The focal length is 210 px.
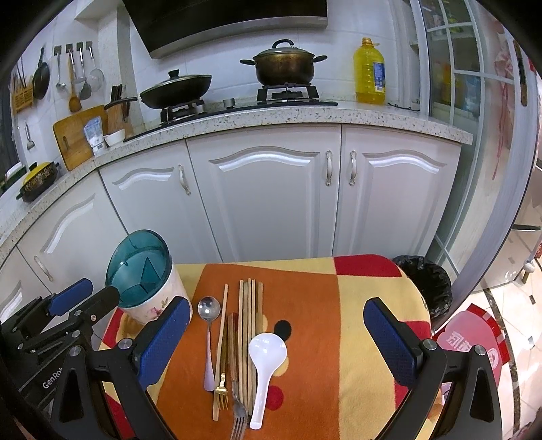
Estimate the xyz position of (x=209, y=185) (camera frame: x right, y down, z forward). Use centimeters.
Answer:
(-20.2, -17.4, 62.5)

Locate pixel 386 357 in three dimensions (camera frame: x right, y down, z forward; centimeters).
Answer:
(5.3, 5.5, 7.6)

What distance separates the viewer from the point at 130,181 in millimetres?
620

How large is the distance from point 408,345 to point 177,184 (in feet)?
2.334

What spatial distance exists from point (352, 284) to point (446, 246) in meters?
0.646

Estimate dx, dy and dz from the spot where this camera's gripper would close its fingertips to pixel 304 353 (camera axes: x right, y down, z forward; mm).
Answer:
(43, 125, 134)

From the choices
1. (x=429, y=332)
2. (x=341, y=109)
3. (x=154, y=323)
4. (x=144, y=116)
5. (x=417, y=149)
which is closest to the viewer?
(x=154, y=323)

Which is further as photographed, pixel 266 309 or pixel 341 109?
pixel 341 109

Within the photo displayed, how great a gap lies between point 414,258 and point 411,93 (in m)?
0.859

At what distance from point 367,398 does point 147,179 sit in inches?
32.39

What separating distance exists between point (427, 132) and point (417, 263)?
1.609 feet

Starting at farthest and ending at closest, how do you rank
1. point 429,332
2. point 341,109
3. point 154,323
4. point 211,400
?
point 341,109 → point 429,332 → point 211,400 → point 154,323

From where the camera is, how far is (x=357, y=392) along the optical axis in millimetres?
205

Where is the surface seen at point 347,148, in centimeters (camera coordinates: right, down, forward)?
(20.4, -25.3, 51.0)

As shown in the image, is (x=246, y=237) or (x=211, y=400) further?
(x=246, y=237)

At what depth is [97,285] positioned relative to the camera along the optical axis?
595mm

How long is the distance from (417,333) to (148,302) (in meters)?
0.392

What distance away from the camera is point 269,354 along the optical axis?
0.257 meters

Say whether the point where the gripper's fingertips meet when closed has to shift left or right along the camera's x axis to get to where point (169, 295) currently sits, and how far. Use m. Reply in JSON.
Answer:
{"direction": "left", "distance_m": 0.143}

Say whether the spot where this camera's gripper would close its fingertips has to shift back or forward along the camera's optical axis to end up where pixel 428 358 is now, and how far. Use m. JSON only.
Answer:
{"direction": "back", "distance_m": 0.076}

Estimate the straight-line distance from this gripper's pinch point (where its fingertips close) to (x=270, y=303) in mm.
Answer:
219

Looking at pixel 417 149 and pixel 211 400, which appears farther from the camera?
pixel 417 149

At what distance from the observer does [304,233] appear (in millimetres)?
720

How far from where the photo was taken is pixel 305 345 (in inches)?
10.75

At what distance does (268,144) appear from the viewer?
0.525 m

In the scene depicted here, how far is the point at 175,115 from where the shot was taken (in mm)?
686

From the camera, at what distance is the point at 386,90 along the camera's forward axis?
753mm
